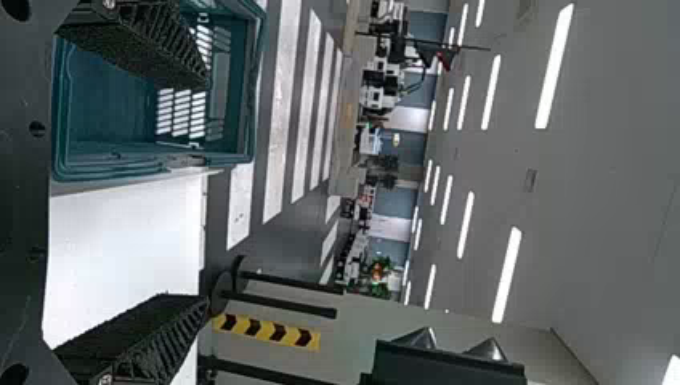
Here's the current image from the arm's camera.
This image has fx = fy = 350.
Tell me how far into the scene the point at 90,295 sits, measured from the camera.
(A) 123 cm (B) 44 cm (C) 204 cm (D) 74 cm
B

The point at 541,92 is it farther from camera than the point at 358,18?
(A) No (B) Yes
A

closer to camera: the point at 538,129 or the point at 392,61?
(A) the point at 538,129 (B) the point at 392,61
A

What's the distance from my viewpoint to the point at 241,361?
(A) 256 cm (B) 125 cm (C) 61 cm (D) 30 cm
A

What's the depth to the point at 597,16?
(A) 160 cm (B) 303 cm
B

